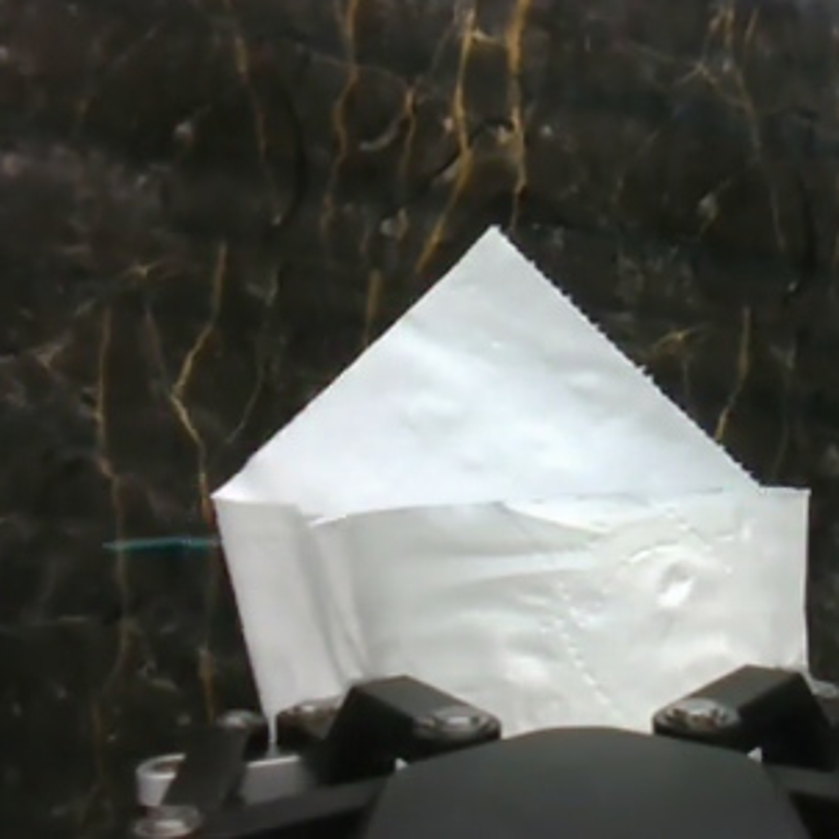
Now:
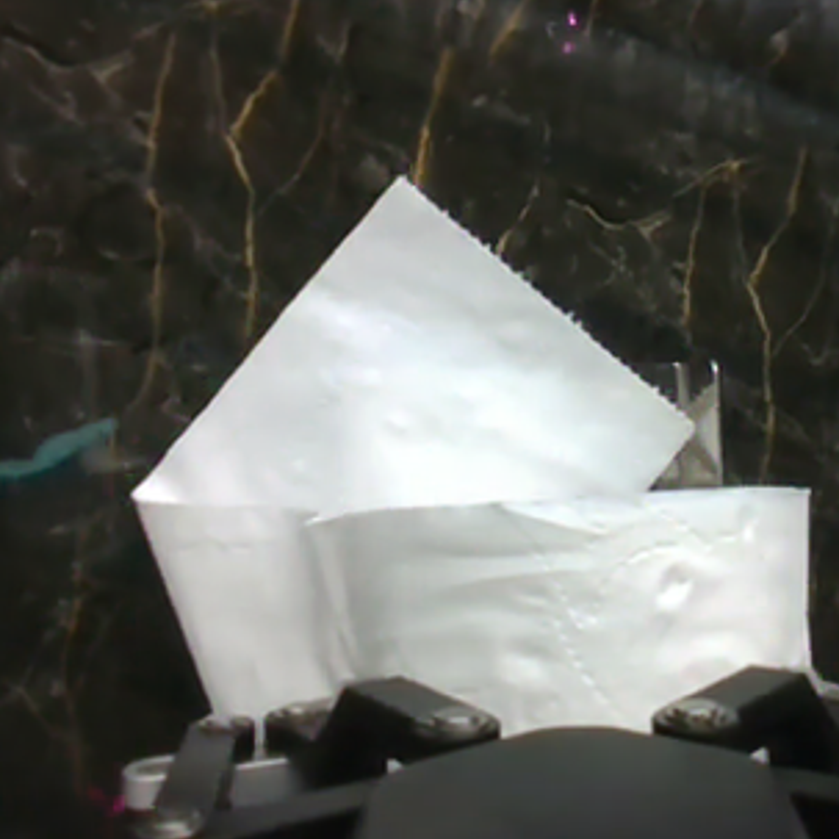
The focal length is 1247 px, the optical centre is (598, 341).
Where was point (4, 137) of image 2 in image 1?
out of view
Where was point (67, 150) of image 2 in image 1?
[23, 435]
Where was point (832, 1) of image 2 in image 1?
[755, 157]
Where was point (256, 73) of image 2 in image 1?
[193, 329]
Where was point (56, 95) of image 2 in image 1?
[7, 384]
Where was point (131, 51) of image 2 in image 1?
[72, 329]
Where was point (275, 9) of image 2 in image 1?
[205, 265]
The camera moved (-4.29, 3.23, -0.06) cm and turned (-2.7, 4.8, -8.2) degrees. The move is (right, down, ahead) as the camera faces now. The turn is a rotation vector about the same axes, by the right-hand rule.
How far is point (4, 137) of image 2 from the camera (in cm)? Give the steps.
In image 1: out of view, so can't triangulate
Depth by eye ≈ 30.0 cm
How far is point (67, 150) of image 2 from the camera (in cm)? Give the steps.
In image 1: (23, 435)
Lens distortion: small
Corrected for the turn = (23, 435) rotated by (2.7, -4.8, 8.2) degrees = (-112, 285)
Disparity in x = -112 - 67 = -179 px
Pixels from centre = -112 - 598 = -710 px
Depth = (focal length * move right - pixels from centre * move ahead) / disparity = (1247 * (-4.29) - (-710) * (-0.06)) / (-179) = (-5349.63 - 42.6) / (-179) = -5392.23 / (-179) = 30.1 cm
